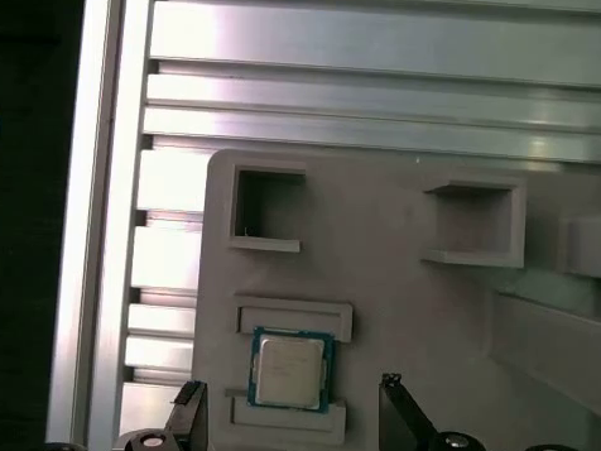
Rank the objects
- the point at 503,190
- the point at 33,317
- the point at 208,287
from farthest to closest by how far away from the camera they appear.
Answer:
the point at 33,317, the point at 208,287, the point at 503,190

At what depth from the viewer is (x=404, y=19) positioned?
26.0cm

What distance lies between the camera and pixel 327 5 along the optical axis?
262 millimetres

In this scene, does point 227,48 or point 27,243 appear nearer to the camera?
point 227,48

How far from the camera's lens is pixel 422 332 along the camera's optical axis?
0.252m

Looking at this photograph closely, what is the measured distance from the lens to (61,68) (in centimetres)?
108.6

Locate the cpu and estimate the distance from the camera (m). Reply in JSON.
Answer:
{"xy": [291, 370], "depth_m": 0.234}

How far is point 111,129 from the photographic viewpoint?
10.20 inches

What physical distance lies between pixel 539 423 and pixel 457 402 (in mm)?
41

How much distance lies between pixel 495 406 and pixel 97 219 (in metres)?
0.221

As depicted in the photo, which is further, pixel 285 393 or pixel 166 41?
pixel 166 41

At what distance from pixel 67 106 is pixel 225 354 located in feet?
3.367

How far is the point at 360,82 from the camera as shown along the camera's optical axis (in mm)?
260

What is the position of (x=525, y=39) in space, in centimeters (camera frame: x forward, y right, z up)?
(26.2, 11.7, 9.7)

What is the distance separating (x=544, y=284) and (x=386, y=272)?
78mm

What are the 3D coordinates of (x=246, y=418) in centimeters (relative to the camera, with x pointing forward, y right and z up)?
(23.8, -2.6, -9.1)

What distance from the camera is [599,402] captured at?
16.8 cm

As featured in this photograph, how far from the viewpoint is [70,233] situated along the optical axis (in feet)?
0.824
